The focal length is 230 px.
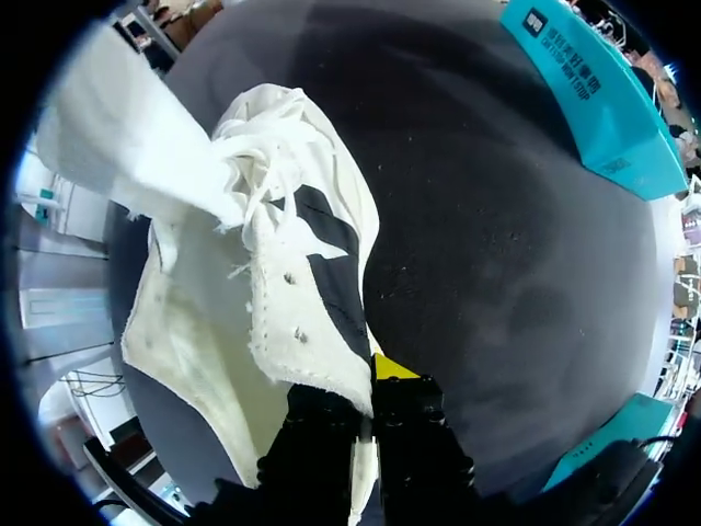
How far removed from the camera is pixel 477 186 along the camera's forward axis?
168 mm

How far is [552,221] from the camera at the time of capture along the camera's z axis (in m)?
0.167

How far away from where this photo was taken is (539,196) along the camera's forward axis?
0.168 m

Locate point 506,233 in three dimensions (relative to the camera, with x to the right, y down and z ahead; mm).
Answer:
(118, -30, 167)

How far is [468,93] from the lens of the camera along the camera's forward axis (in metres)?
0.172

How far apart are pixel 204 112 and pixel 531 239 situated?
1.231 ft

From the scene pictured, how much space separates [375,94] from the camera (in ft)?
0.563

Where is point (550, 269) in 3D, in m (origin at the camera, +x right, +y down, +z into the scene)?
(0.173, -0.001, 0.165)

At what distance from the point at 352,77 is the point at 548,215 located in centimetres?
23.7

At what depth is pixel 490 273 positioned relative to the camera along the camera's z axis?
16.6cm

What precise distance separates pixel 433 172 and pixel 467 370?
0.538 feet

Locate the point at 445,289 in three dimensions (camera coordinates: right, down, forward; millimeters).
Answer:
(59, 15, 166)

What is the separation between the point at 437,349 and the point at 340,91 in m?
0.246

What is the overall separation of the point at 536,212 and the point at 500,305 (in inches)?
3.78

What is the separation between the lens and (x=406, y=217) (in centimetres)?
16.8

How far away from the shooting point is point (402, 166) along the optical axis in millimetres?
169

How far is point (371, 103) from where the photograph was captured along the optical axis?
0.171 m

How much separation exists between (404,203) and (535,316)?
6.05 inches
